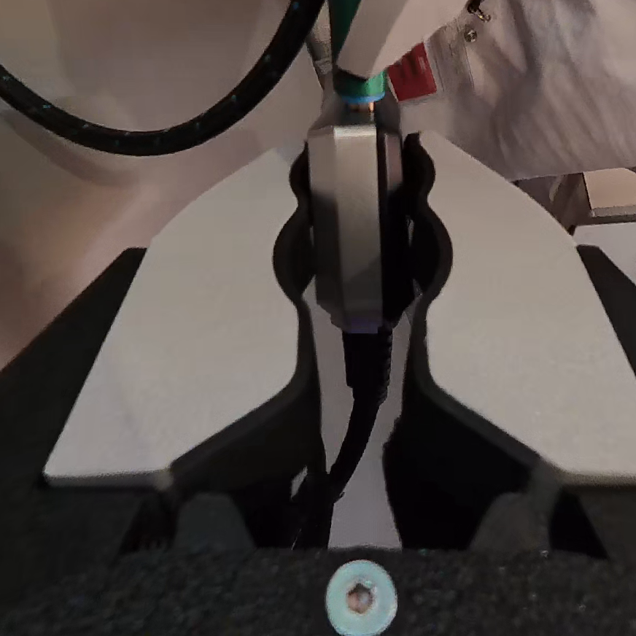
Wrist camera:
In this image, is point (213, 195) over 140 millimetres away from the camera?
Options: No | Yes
No
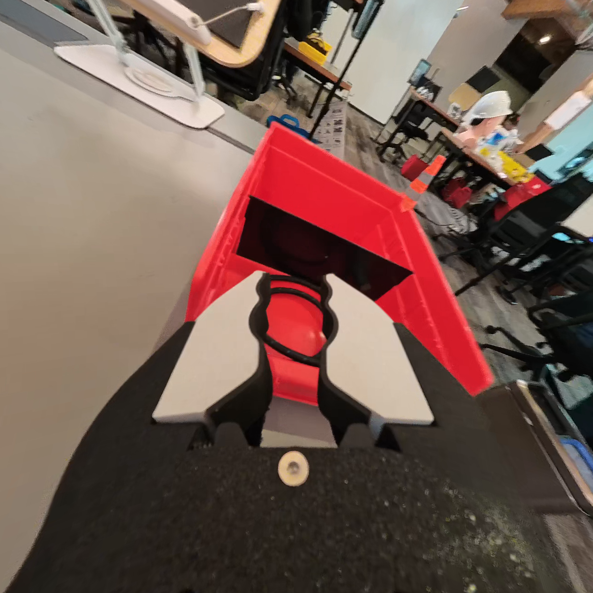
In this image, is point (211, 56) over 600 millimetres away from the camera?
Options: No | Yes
No
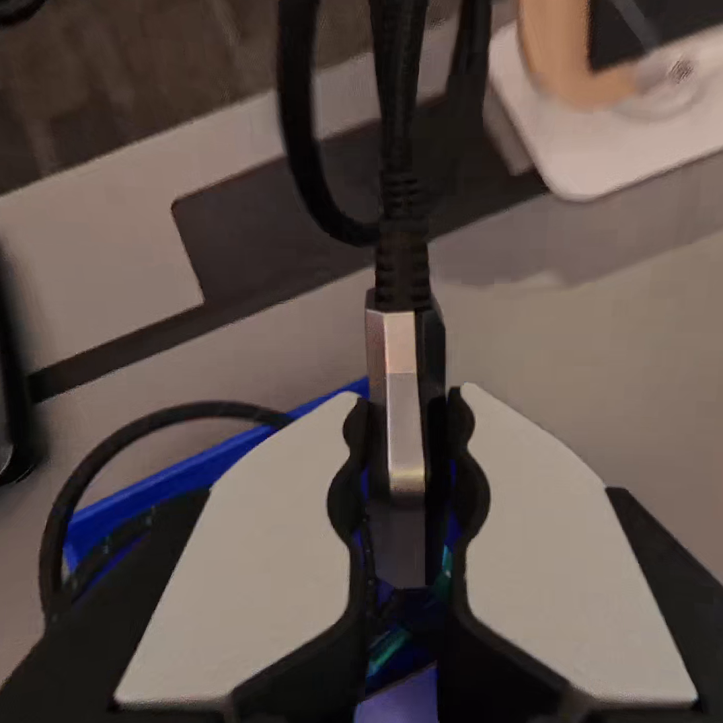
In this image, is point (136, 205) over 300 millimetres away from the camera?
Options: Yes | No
Yes
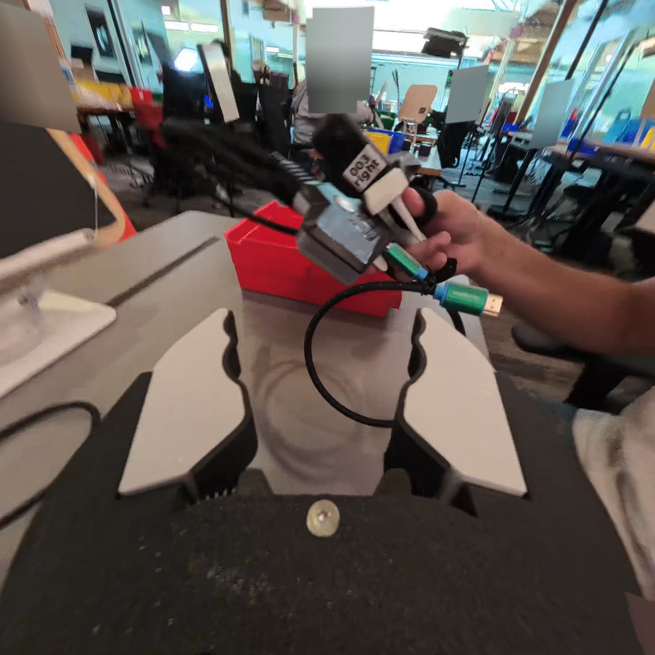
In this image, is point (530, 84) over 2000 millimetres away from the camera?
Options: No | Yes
Yes
